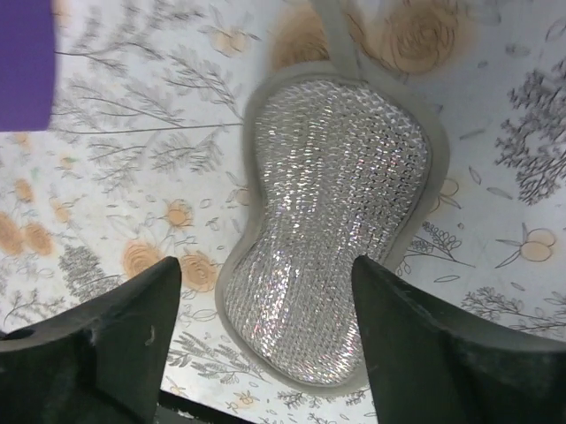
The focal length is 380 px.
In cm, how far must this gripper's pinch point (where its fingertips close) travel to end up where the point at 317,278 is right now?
5.6

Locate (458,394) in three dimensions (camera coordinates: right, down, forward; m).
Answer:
(0.034, 0.035, 0.074)

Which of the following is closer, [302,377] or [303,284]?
[303,284]

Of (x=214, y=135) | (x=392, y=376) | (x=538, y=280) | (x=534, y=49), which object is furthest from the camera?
(x=214, y=135)

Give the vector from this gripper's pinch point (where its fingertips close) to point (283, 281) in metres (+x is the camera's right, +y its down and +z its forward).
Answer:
(0.007, 0.018, 0.058)

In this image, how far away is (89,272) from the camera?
0.901 ft

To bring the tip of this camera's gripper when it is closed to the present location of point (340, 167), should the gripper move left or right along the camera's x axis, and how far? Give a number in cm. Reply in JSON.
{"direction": "right", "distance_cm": 3.3}

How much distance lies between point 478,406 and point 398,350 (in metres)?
0.041

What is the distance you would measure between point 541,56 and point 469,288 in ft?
0.318

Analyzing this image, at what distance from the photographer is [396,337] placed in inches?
4.28

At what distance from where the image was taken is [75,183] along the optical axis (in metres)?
0.248

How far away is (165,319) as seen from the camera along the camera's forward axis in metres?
0.137

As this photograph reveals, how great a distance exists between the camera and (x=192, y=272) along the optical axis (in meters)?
0.235

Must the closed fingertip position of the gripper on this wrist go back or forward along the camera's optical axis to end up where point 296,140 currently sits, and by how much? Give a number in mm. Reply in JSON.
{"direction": "forward", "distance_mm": 26}

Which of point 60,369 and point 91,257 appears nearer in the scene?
point 60,369

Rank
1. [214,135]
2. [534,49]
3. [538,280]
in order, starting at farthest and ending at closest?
[214,135], [538,280], [534,49]

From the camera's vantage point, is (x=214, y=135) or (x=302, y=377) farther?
(x=302, y=377)

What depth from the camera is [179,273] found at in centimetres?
16.2

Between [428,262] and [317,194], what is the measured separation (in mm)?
60

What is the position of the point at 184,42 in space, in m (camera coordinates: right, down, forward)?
(-0.048, -0.083, 0.185)

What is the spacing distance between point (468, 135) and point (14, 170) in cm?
29.1

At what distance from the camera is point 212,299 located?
23.7 centimetres

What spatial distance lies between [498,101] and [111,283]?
0.840ft

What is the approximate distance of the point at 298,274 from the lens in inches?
7.93

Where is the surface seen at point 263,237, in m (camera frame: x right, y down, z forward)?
(-0.010, 0.013, 0.203)

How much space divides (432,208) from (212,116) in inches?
4.49

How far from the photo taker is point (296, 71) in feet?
0.556
